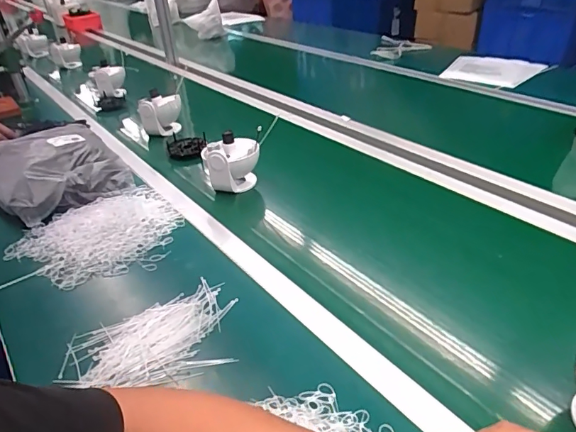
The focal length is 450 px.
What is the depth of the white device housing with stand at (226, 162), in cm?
94.4
